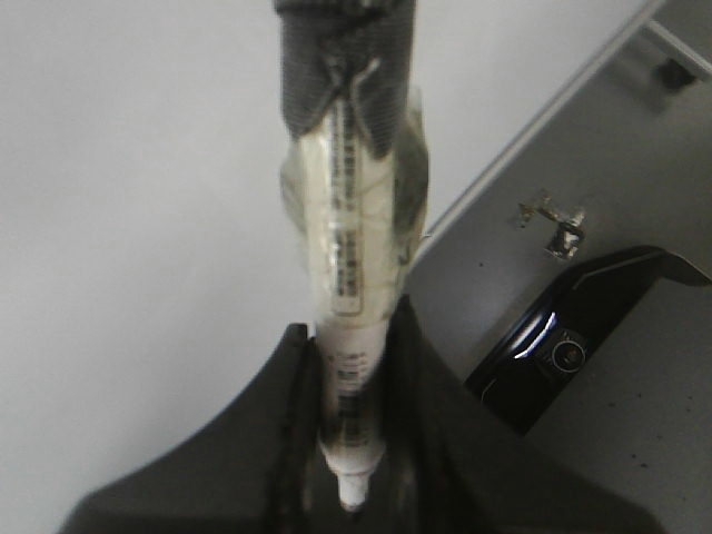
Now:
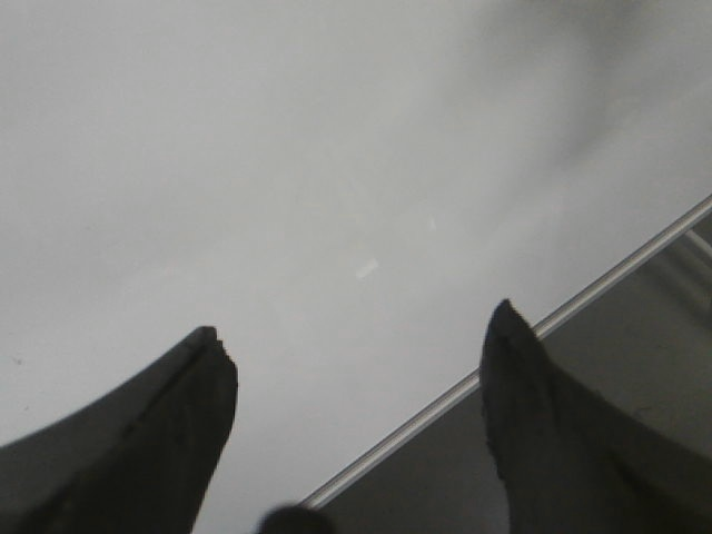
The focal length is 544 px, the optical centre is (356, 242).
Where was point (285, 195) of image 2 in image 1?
[137, 114]
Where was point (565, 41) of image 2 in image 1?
out of view
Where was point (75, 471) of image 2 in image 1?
on the gripper
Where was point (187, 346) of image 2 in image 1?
on the gripper
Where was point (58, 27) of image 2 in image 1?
out of view
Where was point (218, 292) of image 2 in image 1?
[93, 253]
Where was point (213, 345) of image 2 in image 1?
on the gripper
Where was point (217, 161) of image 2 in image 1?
[19, 96]
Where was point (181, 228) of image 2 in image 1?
[7, 196]
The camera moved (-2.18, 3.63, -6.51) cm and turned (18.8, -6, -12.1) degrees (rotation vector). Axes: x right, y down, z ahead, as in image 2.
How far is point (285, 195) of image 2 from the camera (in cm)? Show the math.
Match in image 1: (137, 114)
Lens distortion: small
With the camera's turn undone = (137, 114) rotated by (-18.8, 6, 12.1) degrees = (218, 261)
Shift in x = 218 - 285 = -67 px
Pixels from centre = 218 - 356 = -138 px
Depth = (focal length · move right - pixels from centre · move ahead) / shift = (544 · (-2.18) - (-138) · (-6.51)) / (-67) = (-1185.92 - 898.38) / (-67) = -2084.3 / (-67) = 31.1 cm
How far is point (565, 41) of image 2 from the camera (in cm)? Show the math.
Match in image 1: out of view, so can't triangulate
Estimated depth ≈ 36.0 cm
